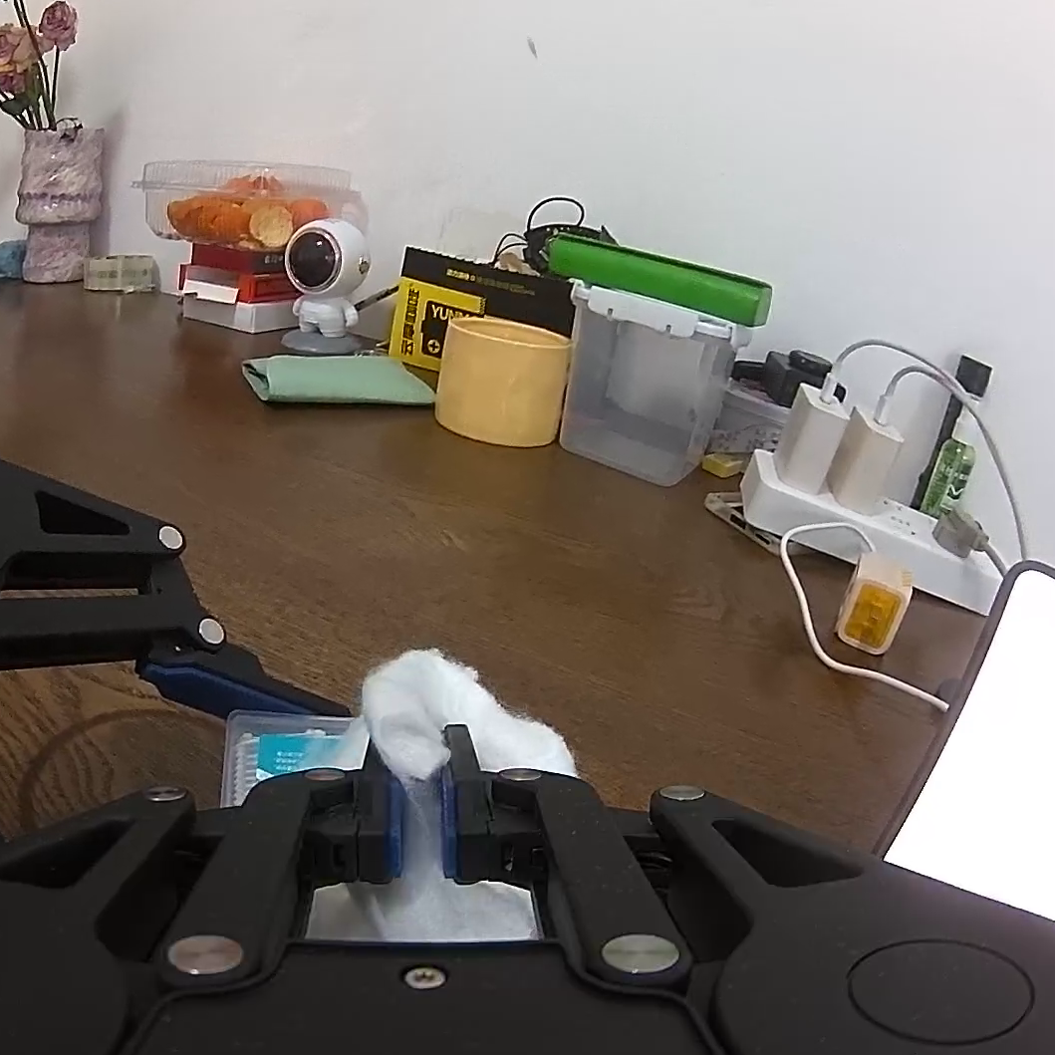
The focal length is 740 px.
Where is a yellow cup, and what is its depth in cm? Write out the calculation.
Pixel: (500, 383)
Edge pixels: (440, 371), (564, 393)
Size in the image = sqrt((564 - 440)^2 + (393 - 371)^2) = 126 px
True size ≈ 9.5 cm
Depth = focal length * true size / size in the image = 740 * 9.5 / 126 = 55.8 cm
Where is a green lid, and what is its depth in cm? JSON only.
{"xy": [732, 297], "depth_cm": 44.6}
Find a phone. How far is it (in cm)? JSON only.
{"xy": [1031, 801], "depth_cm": 13.8}
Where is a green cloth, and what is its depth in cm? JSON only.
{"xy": [284, 379], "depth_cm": 56.0}
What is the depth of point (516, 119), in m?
0.643
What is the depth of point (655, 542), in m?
0.430
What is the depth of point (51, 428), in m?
0.464
